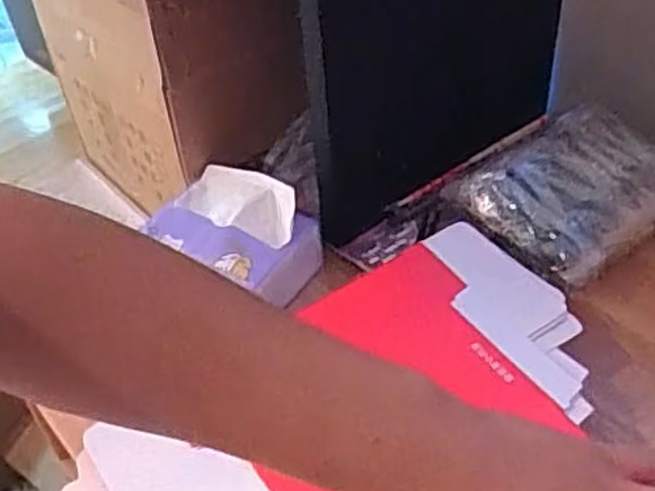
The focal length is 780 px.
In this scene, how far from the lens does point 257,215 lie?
0.661 metres

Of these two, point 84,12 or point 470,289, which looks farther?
point 84,12

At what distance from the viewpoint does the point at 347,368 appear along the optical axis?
0.295 m

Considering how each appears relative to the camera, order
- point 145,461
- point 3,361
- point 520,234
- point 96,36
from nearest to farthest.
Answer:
point 3,361, point 145,461, point 520,234, point 96,36

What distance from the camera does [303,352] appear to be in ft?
0.970

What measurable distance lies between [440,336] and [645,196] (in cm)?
25.8

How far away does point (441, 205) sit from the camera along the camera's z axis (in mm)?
712

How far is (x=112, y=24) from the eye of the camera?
0.699 metres

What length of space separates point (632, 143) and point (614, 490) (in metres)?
0.493

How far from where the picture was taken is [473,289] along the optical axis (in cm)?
58.8

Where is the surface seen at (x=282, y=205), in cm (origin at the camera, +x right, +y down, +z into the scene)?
(-3.7, -3.3, 64.2)

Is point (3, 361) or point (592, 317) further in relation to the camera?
point (592, 317)

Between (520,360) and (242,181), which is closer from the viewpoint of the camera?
(520,360)

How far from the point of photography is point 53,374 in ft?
0.922

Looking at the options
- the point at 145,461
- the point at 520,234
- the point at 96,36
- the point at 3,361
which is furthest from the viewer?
the point at 96,36

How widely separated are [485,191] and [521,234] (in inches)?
2.03

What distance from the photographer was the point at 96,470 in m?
0.505

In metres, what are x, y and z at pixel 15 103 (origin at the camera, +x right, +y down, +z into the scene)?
(-0.446, -0.204, 1.121)

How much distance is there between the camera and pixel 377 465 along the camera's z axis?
0.281 m

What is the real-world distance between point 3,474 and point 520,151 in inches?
40.72

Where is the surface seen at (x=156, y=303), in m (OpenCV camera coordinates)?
(-0.062, 0.021, 0.285)

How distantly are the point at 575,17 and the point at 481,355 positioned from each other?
56.2 cm

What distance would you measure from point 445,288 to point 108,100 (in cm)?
43.1
